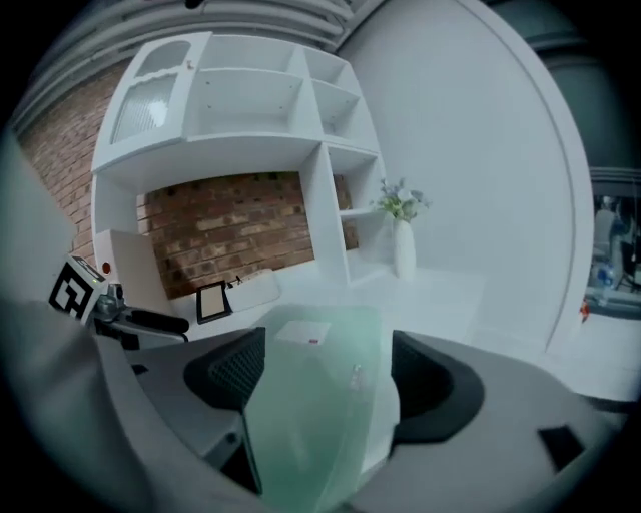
**Okay, how far behind the spot at (442, 220) does the spot at (361, 267) sit? Answer in cm. Just the number.**
18.2

**Okay, how far behind the spot at (389, 304) does the spot at (264, 173) sit? Answer in cm. Just the number.**
27.3

**Okay, how far behind the spot at (339, 261) does the spot at (362, 266) sit? Answer in cm. Just the number.**
16.3

**What distance is the spot at (316, 254) from the camera at? Answer in cm. Just the number.**
65.9

**Work out how far the spot at (442, 220) is from the spot at (362, 266). Answer in cm. Just the number.**
38.6

